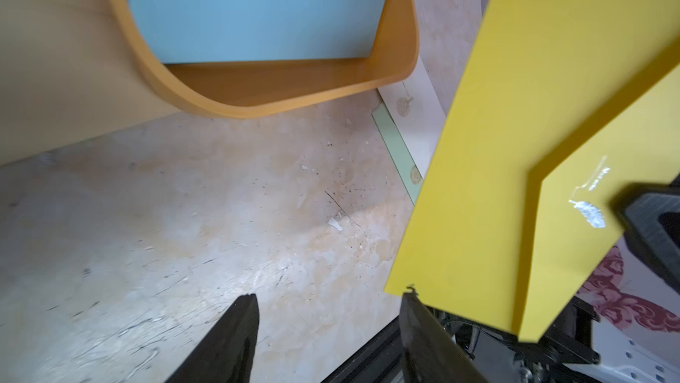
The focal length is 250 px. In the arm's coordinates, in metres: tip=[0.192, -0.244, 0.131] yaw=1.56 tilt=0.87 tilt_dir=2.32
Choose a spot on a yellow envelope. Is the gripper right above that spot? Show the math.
Yellow envelope: at (507, 146)
Going straight down, the gripper lands at: (217, 251)
Error right in the image ≈ 0.086 m
Error up in the image ≈ 0.062 m
Image right, in the arm's axes = (cos(yaw), sin(yaw)) = (cos(1.56), sin(1.56)) = (0.011, 1.000)
Image up, in the arm's axes = (-sin(yaw), cos(yaw)) = (-1.000, 0.011)
Move = error right × image right + error up × image up = 0.086 × (0.011, 1.000) + 0.062 × (-1.000, 0.011) = (-0.061, 0.087) m
New position = tip + move = (0.192, -0.244) + (-0.061, 0.087) = (0.131, -0.157) m
Distance to move = √((-0.061)² + 0.087²) = 0.106 m
Lined up (within 0.02 m)? 0.106 ≥ 0.02, so no
